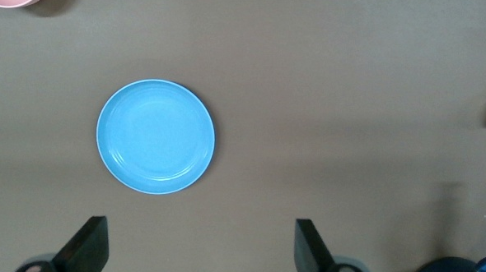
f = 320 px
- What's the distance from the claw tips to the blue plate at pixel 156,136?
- 0.403 m
